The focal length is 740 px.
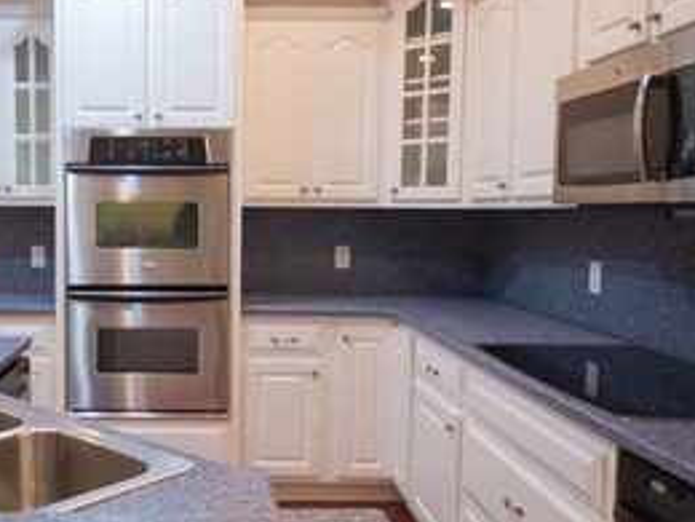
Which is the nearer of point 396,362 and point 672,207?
point 672,207

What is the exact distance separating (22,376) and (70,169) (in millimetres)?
1108

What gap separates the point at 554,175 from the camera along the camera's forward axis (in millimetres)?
2519

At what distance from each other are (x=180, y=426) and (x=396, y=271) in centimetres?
141

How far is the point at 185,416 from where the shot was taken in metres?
3.07

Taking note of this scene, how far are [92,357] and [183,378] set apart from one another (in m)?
0.40

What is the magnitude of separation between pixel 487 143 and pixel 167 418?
172 cm

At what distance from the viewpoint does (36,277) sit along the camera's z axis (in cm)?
353

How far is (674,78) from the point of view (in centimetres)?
188

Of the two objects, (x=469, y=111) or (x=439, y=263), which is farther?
(x=439, y=263)

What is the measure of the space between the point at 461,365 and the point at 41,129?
7.00 feet

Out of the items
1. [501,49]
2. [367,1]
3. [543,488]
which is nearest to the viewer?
[543,488]

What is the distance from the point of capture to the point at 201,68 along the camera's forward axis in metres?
3.05

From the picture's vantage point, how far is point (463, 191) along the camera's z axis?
329 centimetres

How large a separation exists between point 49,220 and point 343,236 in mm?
1510

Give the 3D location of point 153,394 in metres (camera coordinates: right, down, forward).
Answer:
(-0.83, 0.57, 3.03)

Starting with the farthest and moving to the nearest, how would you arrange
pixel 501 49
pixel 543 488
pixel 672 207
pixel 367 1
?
pixel 367 1 → pixel 501 49 → pixel 672 207 → pixel 543 488

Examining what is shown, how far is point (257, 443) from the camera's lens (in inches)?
128

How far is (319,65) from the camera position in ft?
11.4

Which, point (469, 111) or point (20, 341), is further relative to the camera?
point (469, 111)

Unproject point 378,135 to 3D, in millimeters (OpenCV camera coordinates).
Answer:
(111, -583, 3533)

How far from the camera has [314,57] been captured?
3.47 m

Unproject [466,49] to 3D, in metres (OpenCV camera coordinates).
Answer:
(0.46, -0.89, 3.28)
